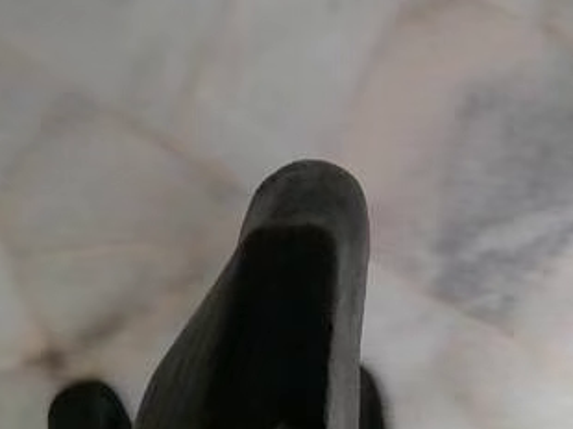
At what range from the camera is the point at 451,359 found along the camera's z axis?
2.084 ft

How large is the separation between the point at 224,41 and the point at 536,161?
1.004 feet

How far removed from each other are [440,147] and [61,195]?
35.2 centimetres

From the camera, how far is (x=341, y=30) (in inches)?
26.45

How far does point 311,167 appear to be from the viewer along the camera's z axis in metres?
0.093

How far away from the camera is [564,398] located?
61.2 centimetres

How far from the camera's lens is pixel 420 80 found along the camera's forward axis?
654 mm

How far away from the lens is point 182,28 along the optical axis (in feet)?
2.336

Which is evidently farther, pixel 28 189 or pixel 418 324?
pixel 28 189

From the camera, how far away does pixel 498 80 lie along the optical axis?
2.094 feet

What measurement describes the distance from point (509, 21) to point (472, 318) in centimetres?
26.6

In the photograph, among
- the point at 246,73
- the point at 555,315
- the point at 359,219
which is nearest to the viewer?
the point at 359,219

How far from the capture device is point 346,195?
0.282 ft

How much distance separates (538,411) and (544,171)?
20.5 cm

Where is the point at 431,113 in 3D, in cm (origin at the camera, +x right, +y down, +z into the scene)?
(12.9, -9.0, 65.0)

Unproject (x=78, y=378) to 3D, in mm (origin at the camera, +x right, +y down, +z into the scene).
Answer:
(-181, 145, 704)

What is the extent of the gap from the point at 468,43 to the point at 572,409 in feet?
1.084

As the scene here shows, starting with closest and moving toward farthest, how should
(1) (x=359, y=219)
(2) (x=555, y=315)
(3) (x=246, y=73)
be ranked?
1. (1) (x=359, y=219)
2. (2) (x=555, y=315)
3. (3) (x=246, y=73)

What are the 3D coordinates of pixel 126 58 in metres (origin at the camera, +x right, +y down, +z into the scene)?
(-0.149, -0.149, 0.728)

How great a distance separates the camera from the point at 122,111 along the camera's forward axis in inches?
28.30

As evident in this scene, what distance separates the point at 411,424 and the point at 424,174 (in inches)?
8.49

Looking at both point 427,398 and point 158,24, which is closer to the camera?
point 427,398

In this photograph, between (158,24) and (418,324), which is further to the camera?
(158,24)
